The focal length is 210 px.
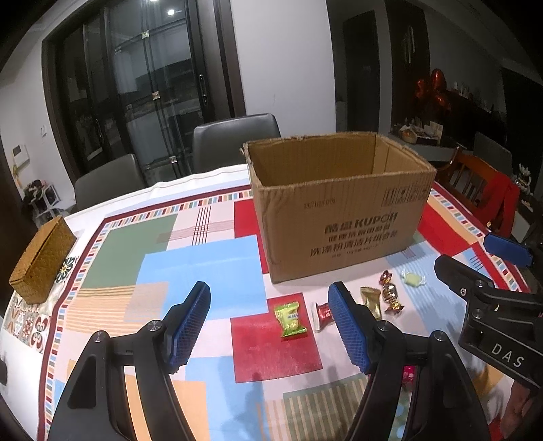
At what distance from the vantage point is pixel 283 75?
99.6cm

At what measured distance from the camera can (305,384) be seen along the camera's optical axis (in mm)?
172

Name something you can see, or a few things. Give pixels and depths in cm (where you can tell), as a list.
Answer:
- green snack packet (289, 319): 22.4 cm
- woven box (42, 260)

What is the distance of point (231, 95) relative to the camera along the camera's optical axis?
1.061 meters

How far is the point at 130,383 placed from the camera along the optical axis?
0.167 meters

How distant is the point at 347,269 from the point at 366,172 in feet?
0.618

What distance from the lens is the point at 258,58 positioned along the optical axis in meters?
0.912

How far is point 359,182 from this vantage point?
7.32 inches

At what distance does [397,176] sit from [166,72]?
1.468 m

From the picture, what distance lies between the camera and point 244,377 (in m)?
0.185

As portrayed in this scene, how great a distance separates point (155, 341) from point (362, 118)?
3.369m

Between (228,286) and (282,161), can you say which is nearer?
(228,286)

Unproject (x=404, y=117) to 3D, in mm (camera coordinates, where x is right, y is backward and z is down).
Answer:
(1622, -1848, -1352)

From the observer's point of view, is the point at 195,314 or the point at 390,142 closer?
the point at 195,314

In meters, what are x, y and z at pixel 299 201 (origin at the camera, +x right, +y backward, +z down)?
(0.029, -0.192, -0.027)

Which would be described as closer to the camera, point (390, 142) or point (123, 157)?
point (390, 142)

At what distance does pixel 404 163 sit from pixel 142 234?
1.704 feet

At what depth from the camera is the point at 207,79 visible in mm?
1031
